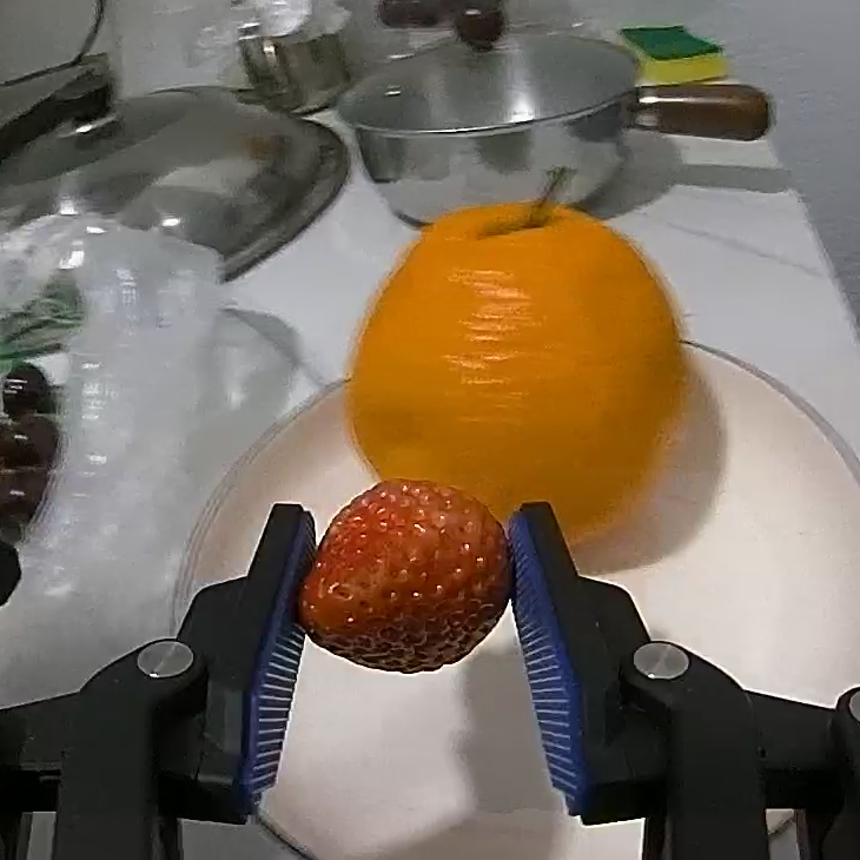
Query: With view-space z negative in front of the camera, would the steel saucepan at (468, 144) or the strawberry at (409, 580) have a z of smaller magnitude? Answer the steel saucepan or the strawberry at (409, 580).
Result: the strawberry
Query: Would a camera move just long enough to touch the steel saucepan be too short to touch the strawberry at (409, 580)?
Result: no
